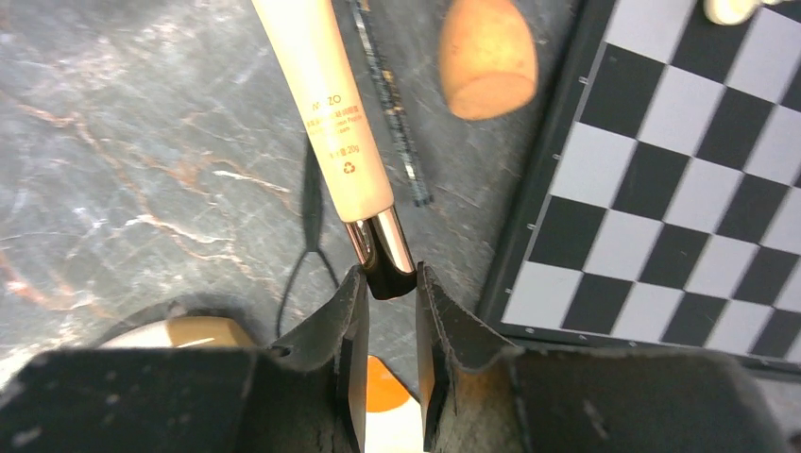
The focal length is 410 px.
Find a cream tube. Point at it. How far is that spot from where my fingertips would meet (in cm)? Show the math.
Where the fingertips would meet: pixel (394, 273), depth ~ 15.0 cm
Cream tube: pixel (298, 21), depth ~ 11.1 cm
Ahead = object depth - fingertip depth = 11.1 - 15.0 = -3.9 cm
Right of the fingertips ~ -2.6 cm
Down from the fingertips ~ -7.3 cm
Straight-line distance = sqrt(ahead**2 + right**2 + down**2) = sqrt((-3.9)**2 + (-2.6)**2 + (-7.3)**2) = 8.7 cm
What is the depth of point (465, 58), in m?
0.158
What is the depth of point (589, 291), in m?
0.221
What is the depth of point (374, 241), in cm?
12.8
